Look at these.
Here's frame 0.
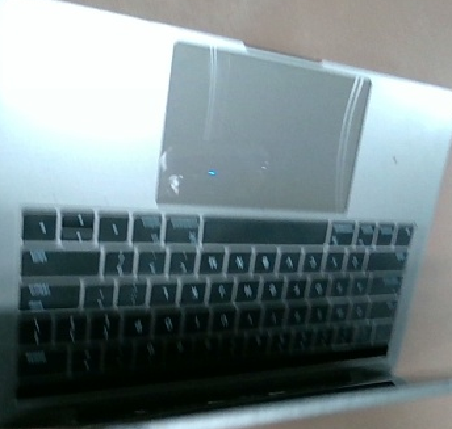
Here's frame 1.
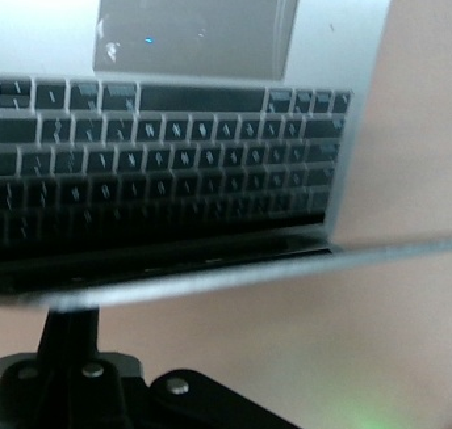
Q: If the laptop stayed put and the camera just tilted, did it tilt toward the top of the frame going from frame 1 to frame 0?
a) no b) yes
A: b) yes
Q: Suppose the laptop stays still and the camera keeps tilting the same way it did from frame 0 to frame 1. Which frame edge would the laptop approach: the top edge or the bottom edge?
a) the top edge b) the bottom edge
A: a) the top edge
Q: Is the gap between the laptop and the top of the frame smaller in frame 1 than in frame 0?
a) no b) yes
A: b) yes
